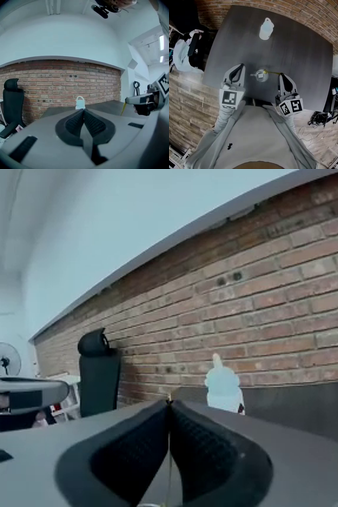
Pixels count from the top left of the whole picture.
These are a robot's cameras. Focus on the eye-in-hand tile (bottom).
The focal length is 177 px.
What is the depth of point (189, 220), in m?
0.619
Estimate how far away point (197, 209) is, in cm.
59.4
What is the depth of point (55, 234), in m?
1.595
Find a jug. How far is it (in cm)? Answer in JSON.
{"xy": [224, 388], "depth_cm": 37.4}
